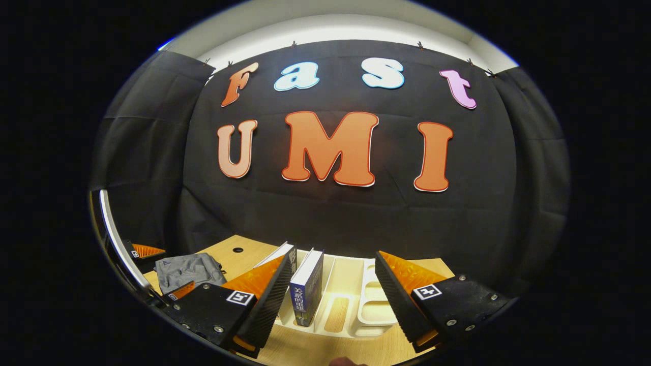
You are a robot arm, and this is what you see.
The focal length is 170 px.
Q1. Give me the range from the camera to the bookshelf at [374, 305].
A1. Its depth is about 25.0 cm.

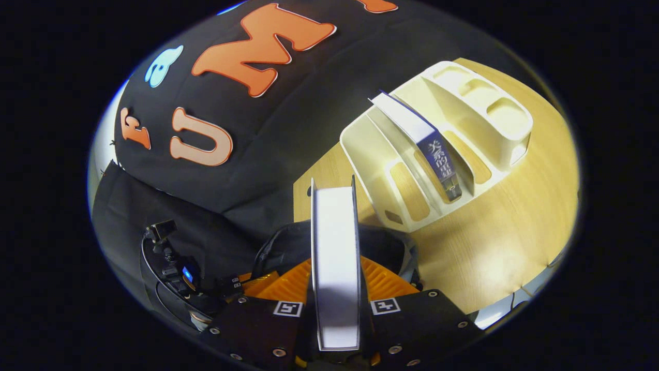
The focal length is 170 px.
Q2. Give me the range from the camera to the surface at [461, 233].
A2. Its depth is about 24.5 cm.

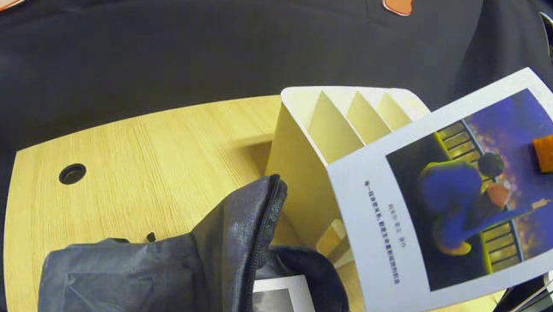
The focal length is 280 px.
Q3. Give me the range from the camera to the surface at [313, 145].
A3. Its depth is about 35.0 cm.

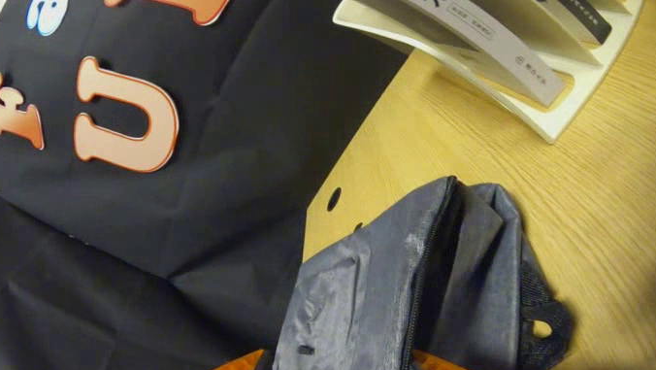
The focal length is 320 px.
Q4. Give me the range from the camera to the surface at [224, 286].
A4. Its depth is about 91.6 cm.

